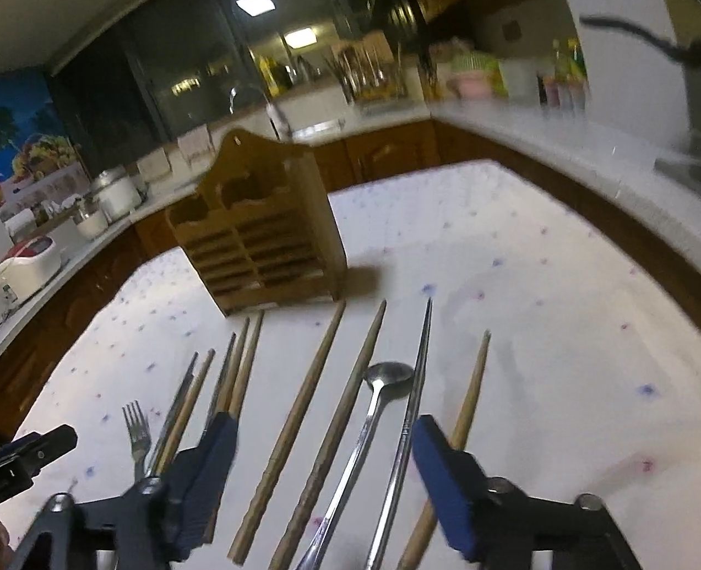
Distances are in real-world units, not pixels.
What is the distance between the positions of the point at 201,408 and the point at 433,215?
0.346 meters

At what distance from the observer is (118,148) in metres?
1.763

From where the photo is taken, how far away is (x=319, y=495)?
0.160 metres

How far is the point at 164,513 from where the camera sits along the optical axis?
2.20 inches

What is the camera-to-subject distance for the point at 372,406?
0.206m

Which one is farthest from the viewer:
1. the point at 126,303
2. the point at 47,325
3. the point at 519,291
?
the point at 47,325

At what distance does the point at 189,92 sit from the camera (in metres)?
1.646

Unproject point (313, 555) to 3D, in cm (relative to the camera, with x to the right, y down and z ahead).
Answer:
(-1.6, 13.5, 13.0)

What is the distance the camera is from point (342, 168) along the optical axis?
1.268 meters

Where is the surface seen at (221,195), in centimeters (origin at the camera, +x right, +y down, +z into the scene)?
(-11.2, -8.2, 27.9)

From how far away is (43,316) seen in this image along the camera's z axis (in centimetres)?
79.3

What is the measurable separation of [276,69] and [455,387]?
5.992 ft

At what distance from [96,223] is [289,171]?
164.1 cm

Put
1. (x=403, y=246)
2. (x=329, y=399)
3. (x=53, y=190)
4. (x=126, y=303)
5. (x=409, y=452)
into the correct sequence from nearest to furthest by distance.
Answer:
(x=409, y=452), (x=329, y=399), (x=403, y=246), (x=126, y=303), (x=53, y=190)

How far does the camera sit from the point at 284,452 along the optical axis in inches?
7.51

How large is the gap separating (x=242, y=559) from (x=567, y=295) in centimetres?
28.9

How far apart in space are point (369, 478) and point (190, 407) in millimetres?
168

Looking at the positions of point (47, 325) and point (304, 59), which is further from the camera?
point (304, 59)

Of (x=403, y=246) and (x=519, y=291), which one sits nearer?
(x=519, y=291)

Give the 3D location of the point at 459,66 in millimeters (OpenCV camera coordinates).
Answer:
(539, -1071, 1331)

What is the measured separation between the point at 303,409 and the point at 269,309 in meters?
0.147

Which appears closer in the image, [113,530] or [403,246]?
[113,530]

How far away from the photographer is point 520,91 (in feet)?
2.784
